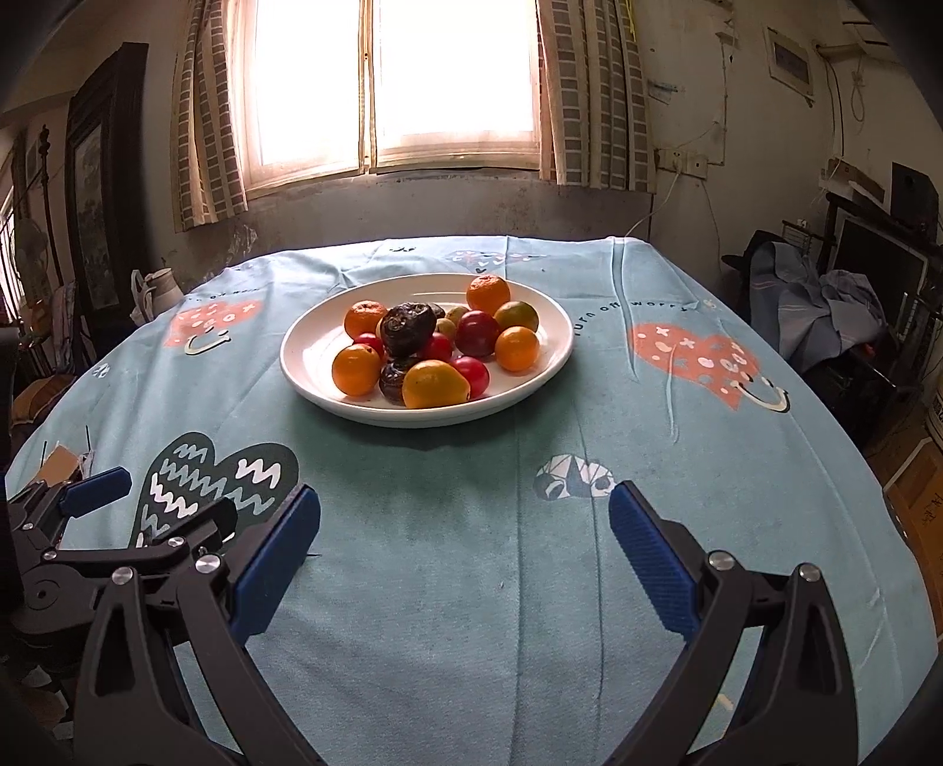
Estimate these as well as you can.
Estimate the distance that separates the smooth orange fruit at 518,344 and the small red tomato at 472,370. [millimetres] Tell me briefly. Answer: I'd say 48 mm.
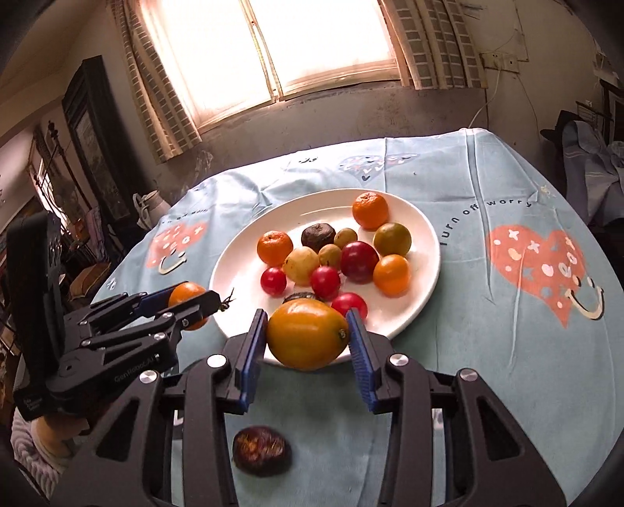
Estimate the distance that separates the smooth orange fruit at 369,210 and the white plate at 239,268. [millimetres] Tell me briefly. Answer: I'd say 177 mm.
